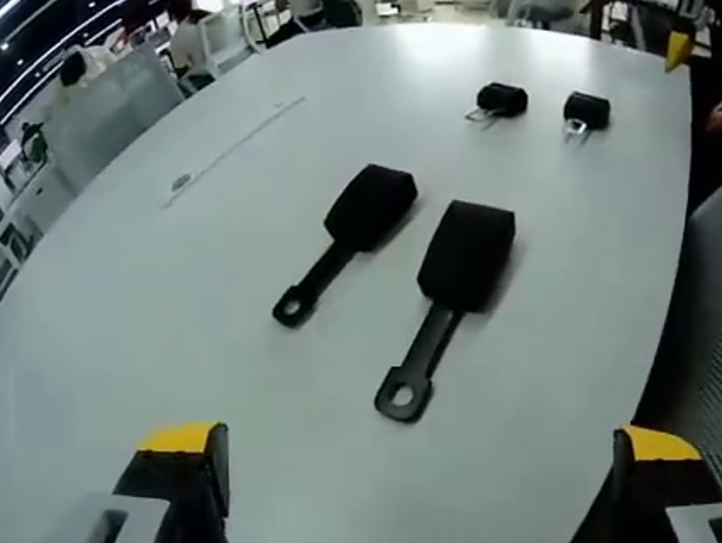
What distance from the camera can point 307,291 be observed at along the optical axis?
0.261 meters

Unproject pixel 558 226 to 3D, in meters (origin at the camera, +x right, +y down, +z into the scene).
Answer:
(0.147, -0.033, 0.239)

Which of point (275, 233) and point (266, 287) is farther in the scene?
point (275, 233)

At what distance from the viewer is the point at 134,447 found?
226 mm

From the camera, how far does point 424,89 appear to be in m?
0.421

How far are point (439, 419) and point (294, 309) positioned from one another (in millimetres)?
130

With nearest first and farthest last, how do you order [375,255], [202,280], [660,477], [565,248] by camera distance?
[660,477]
[565,248]
[375,255]
[202,280]

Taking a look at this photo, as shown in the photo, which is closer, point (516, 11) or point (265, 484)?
point (265, 484)

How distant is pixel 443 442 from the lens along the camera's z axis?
17.9 centimetres

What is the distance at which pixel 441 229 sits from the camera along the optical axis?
231 mm

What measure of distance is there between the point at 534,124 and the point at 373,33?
0.523 m

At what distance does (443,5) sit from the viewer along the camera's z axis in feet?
10.439

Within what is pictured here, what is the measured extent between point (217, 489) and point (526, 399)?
0.165m

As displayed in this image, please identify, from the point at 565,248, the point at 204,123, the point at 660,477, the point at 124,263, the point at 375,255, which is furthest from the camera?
the point at 204,123

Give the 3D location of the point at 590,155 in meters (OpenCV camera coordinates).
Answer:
(0.212, -0.109, 0.273)

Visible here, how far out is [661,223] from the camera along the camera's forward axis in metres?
0.208

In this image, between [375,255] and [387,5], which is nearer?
[375,255]

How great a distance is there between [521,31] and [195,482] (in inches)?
29.43

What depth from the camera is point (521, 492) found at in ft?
0.485

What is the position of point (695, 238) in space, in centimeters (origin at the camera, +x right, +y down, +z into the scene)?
(27.2, -2.4, 19.9)

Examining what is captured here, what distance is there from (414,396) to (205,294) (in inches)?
8.05

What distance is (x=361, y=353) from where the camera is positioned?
0.226 meters

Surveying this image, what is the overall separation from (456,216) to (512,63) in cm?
35.9
